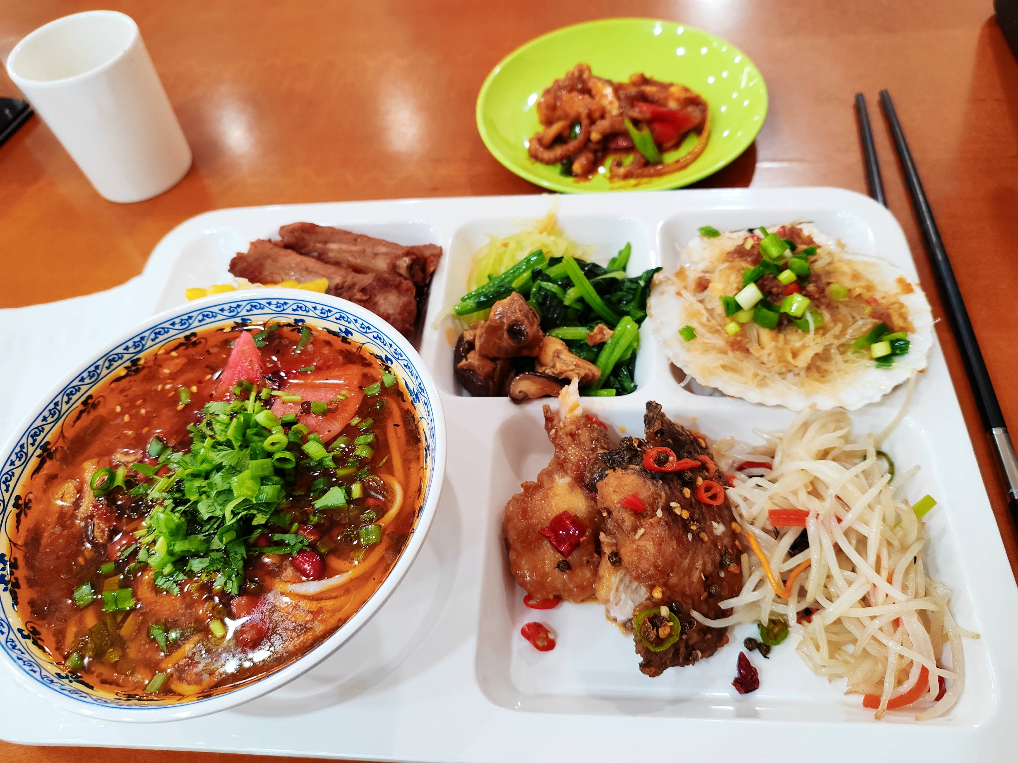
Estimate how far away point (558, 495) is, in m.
0.279
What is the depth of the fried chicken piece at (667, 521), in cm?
27.9
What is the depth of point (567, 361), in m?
0.316
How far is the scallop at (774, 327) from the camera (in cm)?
32.7
